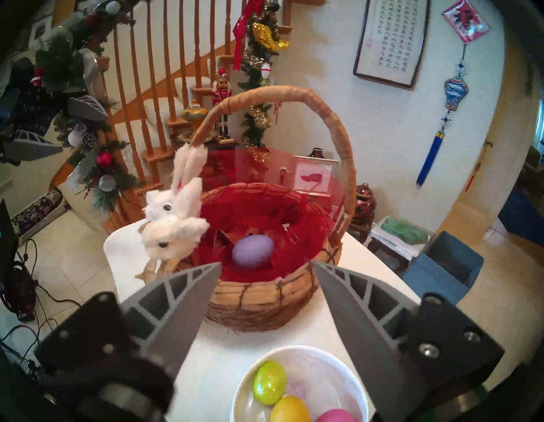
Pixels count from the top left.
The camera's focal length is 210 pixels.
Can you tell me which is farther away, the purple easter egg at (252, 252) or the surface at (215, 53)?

That would be the surface at (215, 53).

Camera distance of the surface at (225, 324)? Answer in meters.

Roughly 0.262 meters from the viewpoint.

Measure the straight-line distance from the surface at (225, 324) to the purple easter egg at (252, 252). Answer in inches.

Around 4.4 inches, point to point.

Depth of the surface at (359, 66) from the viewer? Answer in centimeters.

109.8 centimeters.

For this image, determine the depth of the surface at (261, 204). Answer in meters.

The camera is 0.358 meters from the surface at (261, 204).

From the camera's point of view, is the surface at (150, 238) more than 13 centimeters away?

Yes

